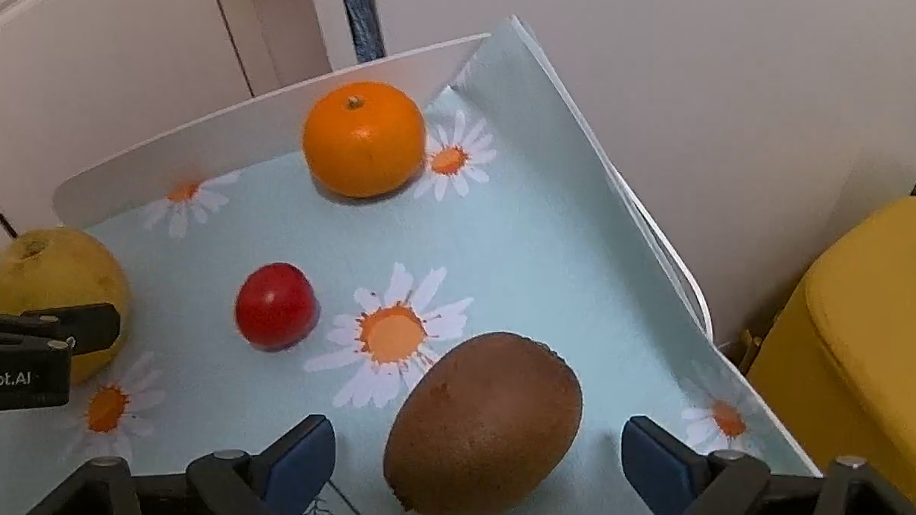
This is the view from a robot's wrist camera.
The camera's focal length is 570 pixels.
For the brown kiwi, the width is 0.07 m.
In terms of distance to the camera, between the yellow stool and the pear the larger belongs to the yellow stool.
The brown kiwi is at a depth of 0.16 m.
Measured point to point, the yellow stool at (913, 356) and the orange at (365, 139) are 0.66 m apart.
In the depth comparison of the orange and the small red tomato, the closer one is the small red tomato.
